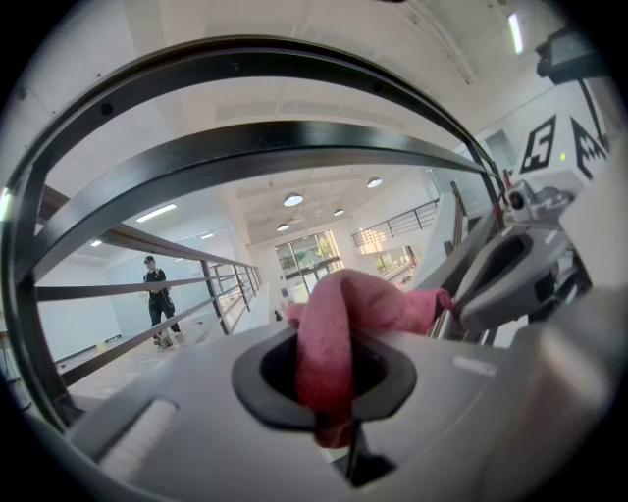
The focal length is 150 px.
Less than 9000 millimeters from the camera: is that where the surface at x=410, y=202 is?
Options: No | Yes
Yes
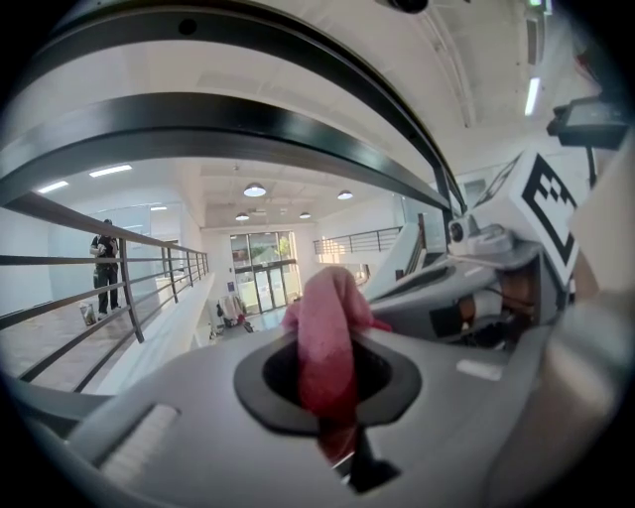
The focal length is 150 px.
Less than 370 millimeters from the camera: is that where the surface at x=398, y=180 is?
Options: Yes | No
Yes
